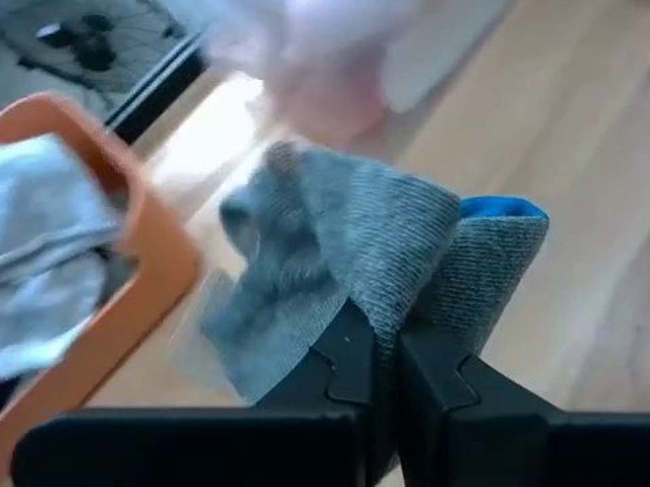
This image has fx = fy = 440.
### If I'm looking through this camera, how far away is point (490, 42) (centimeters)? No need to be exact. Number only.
30

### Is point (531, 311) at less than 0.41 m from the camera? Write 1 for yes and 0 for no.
1

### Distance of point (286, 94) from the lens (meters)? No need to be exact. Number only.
0.32

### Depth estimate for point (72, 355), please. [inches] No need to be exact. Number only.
9

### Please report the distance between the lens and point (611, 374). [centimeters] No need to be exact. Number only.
19

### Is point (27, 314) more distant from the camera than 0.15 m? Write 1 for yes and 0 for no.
1

